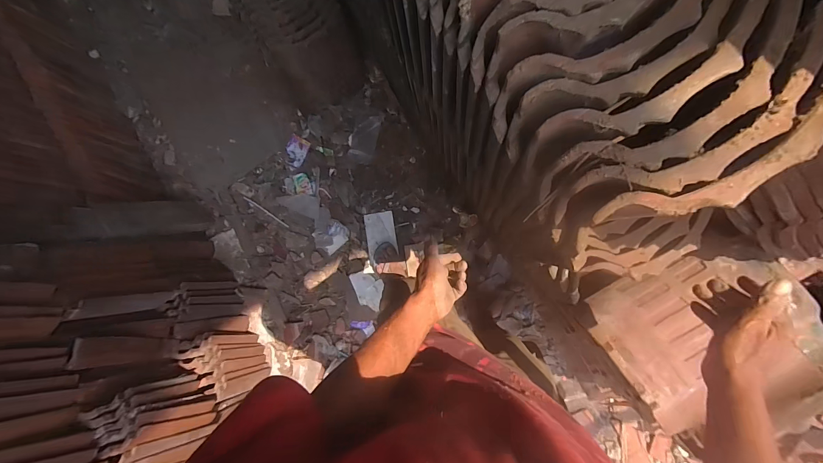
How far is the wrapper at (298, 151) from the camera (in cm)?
141.3
